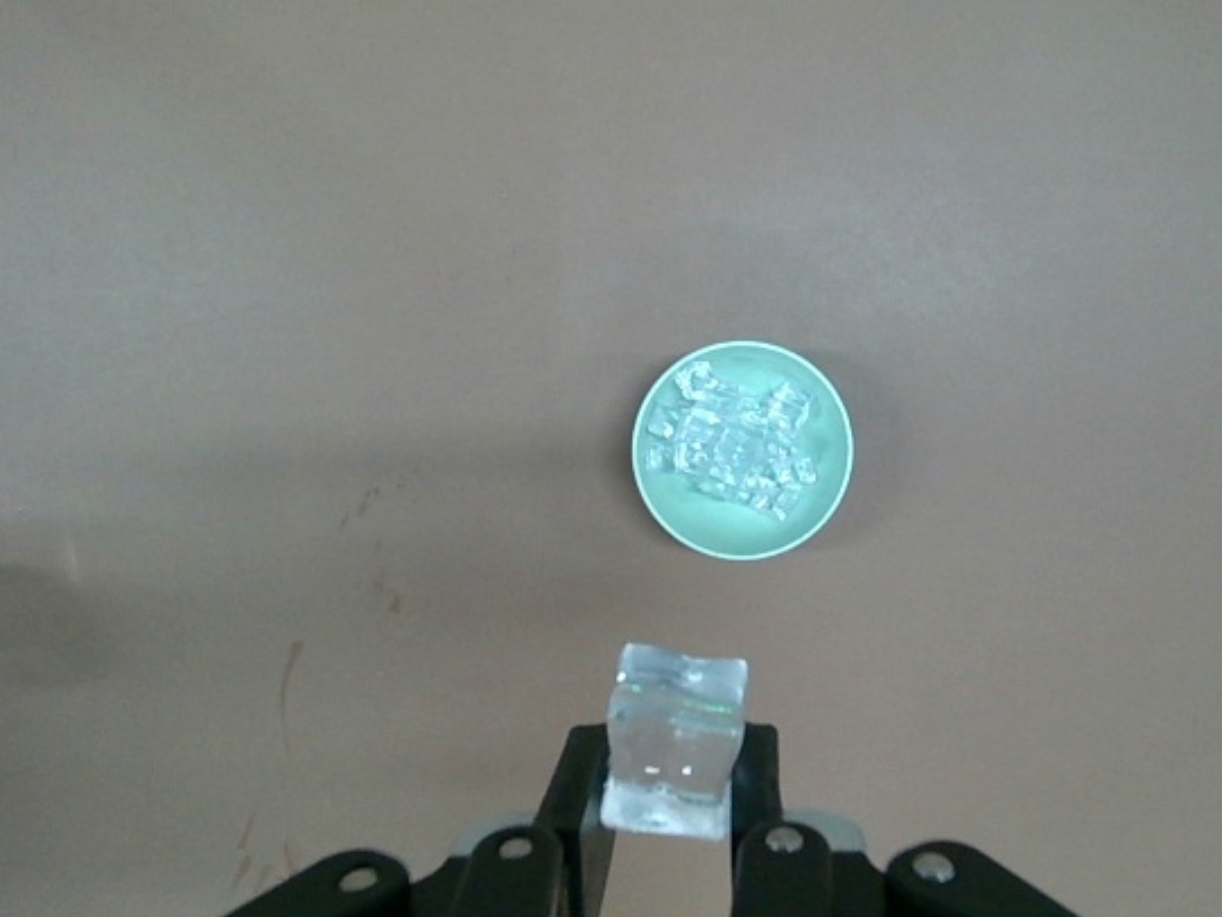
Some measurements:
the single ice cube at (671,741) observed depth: 14 centimetres
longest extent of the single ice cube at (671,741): 3 centimetres
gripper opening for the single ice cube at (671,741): 2 centimetres
